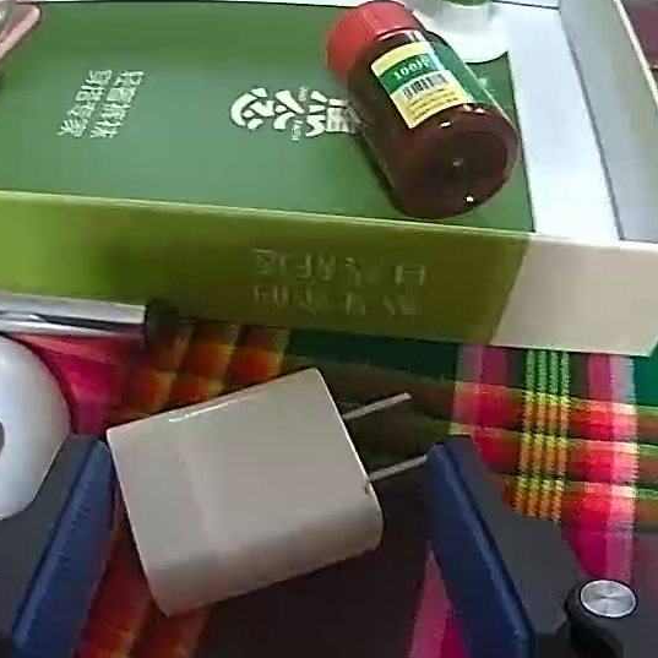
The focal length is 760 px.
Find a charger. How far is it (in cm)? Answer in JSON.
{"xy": [244, 504], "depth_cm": 11.6}
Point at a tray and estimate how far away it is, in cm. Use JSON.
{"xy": [146, 246], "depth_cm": 14.3}
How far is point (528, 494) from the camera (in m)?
0.133
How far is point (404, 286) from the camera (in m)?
0.142
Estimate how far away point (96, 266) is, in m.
0.151
